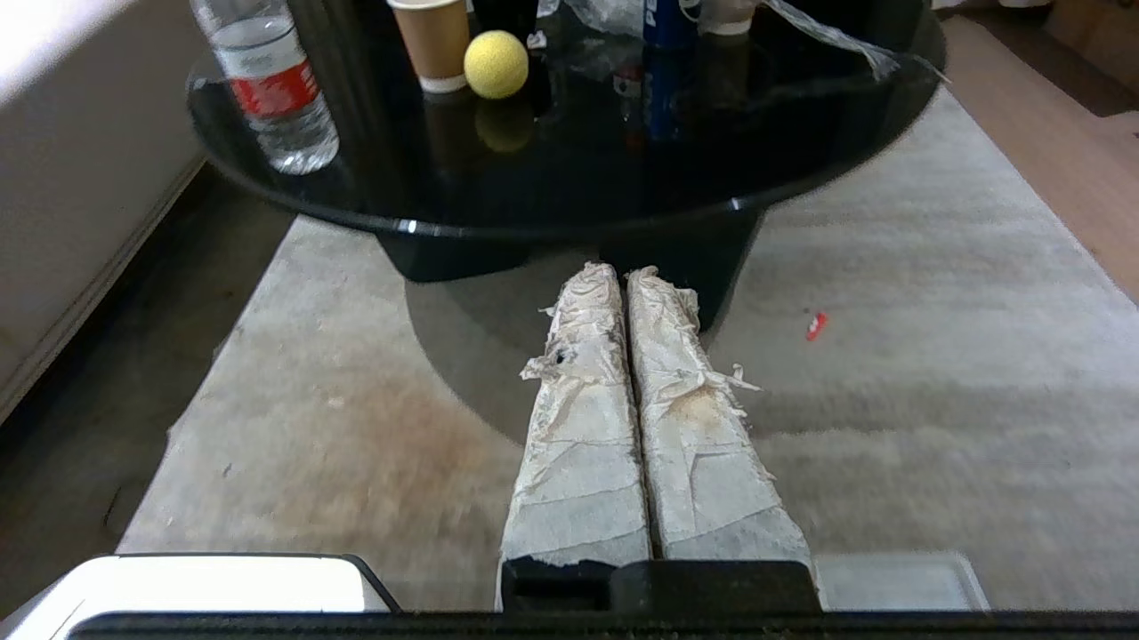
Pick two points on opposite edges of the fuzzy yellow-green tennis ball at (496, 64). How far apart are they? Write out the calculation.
Physical size ≈ 6.6 cm
Endpoints: (464, 64), (528, 64)
Size in the image = 528 − 464 = 64 px
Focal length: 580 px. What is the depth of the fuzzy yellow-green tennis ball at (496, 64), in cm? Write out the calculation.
Distance from the camera = focal length × physical size ÷ size in the image = 580 × 6.6 ÷ 64 = 59.8 cm
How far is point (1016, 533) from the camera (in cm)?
68.7
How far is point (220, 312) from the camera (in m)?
1.043
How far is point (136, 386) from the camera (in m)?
0.939
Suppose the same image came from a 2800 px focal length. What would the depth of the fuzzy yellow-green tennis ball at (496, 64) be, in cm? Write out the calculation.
Distance from the camera = focal length × physical size ÷ size in the image = 2800 × 6.6 ÷ 64 = 288.8 cm
